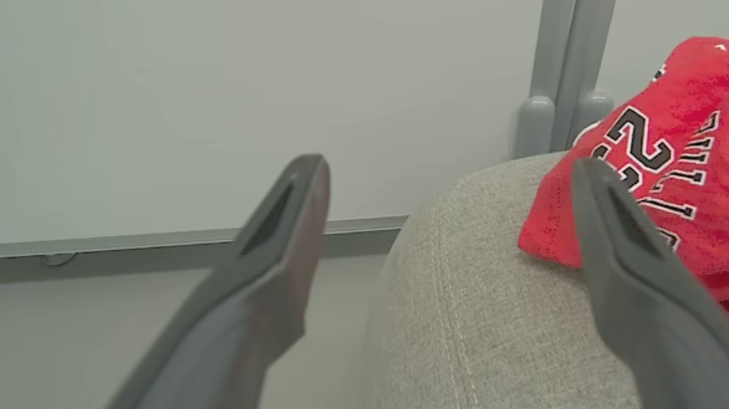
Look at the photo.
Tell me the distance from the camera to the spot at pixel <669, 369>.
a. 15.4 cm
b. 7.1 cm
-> b
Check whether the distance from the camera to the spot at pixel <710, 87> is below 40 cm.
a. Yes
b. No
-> a
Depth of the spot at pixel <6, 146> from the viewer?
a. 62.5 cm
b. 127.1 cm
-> a
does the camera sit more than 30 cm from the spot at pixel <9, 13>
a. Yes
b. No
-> a
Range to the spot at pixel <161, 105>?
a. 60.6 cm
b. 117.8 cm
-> a
